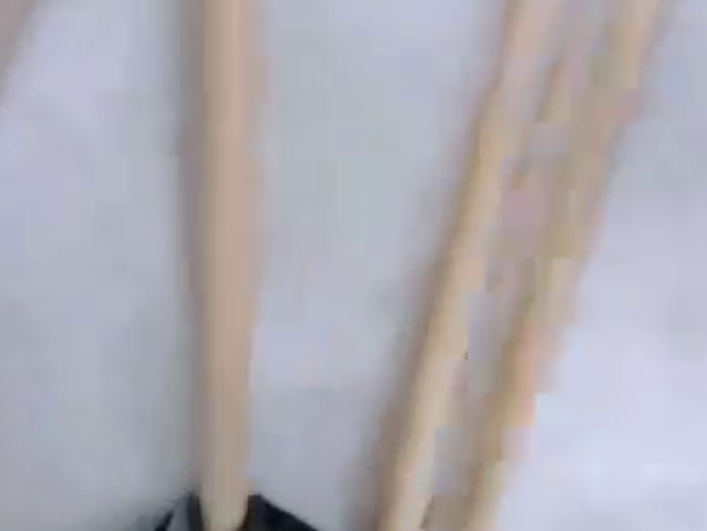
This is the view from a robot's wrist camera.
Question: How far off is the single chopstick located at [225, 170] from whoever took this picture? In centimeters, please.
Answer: 11.7 centimeters.

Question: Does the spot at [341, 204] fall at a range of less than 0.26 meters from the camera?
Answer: Yes.

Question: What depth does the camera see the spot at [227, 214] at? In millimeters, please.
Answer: 118 millimeters.

